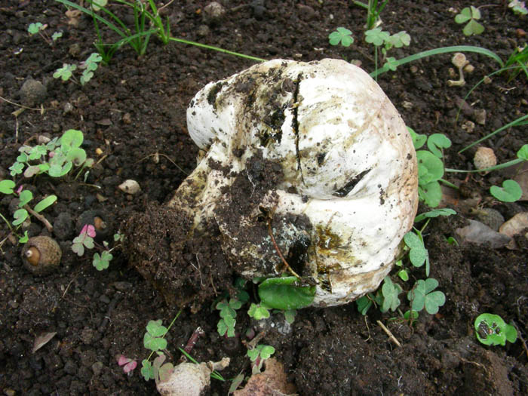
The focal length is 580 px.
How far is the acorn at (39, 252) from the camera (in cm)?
33.2
